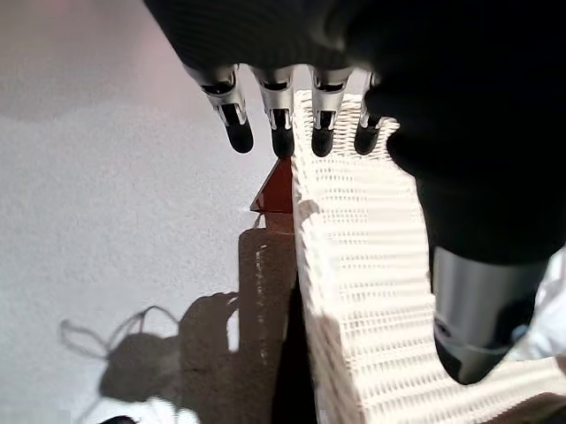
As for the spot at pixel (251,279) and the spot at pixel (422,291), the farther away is the spot at pixel (251,279).
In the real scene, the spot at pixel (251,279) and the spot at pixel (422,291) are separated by 34.2 centimeters, point to point.
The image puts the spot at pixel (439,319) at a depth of 8.6 centimeters.
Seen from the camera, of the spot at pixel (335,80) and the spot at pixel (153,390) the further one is the spot at pixel (153,390).
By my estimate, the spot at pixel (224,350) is 48.9 centimeters from the camera.
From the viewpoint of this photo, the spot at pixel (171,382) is 45.1 centimeters away.
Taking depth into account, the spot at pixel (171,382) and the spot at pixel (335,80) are 50.2 centimeters apart.
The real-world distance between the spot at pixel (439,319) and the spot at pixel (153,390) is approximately 49.7 centimeters.
